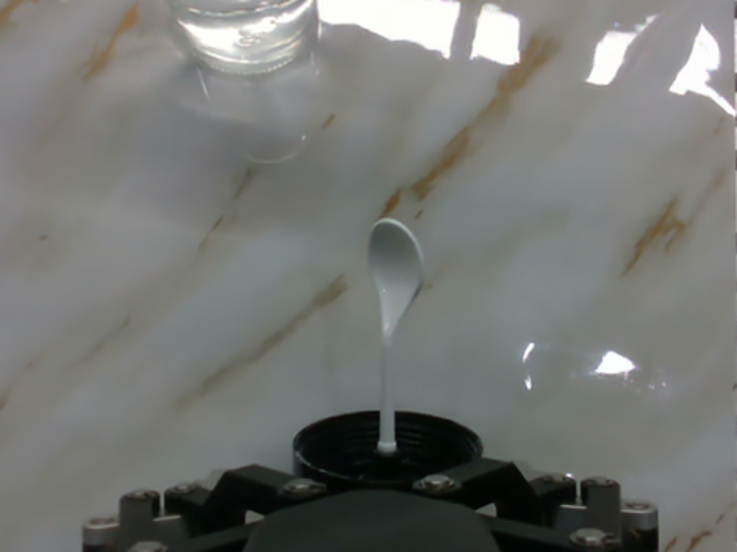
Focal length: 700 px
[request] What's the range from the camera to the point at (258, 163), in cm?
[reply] 30.5
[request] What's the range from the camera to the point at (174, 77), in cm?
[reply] 31.3
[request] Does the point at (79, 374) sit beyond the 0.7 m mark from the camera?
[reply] No
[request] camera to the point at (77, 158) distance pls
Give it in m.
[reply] 0.301
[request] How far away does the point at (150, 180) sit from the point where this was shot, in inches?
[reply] 11.8
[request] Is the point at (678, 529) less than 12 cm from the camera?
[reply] No
